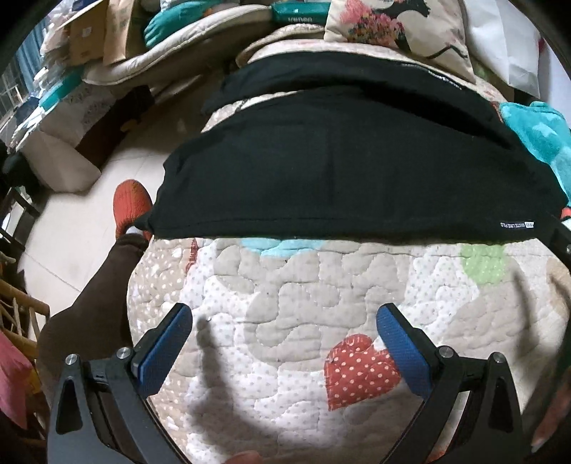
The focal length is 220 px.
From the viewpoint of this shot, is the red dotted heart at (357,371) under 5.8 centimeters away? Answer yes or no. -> no
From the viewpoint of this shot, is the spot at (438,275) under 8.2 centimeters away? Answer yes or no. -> no
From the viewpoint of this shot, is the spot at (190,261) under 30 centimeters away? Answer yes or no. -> yes
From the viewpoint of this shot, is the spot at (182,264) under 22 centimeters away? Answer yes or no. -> yes
